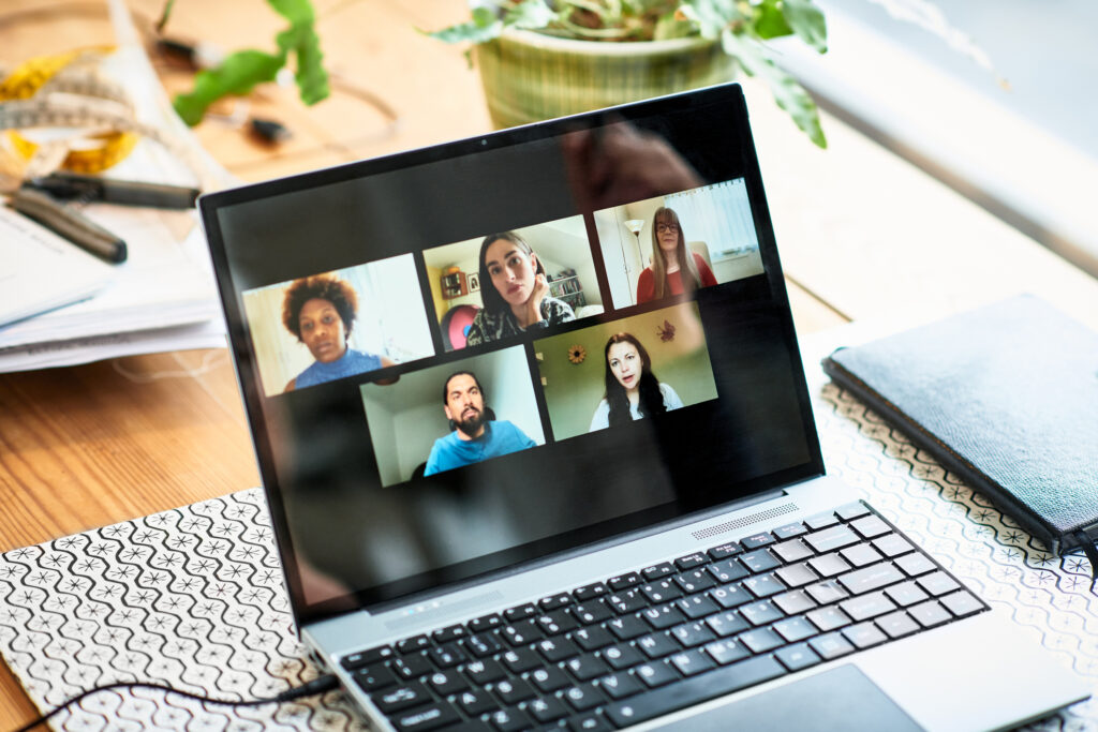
When the green plant pot at column 590, row 73 and the spacebar key at column 694, row 691 are compared by camera distance, the farther is the green plant pot.
The span of the screen bezel at column 466, row 149 from edge to edge is 27.3 centimeters.
The longest visible dimension of the green plant pot at column 590, row 73 is 15.7 centimeters.
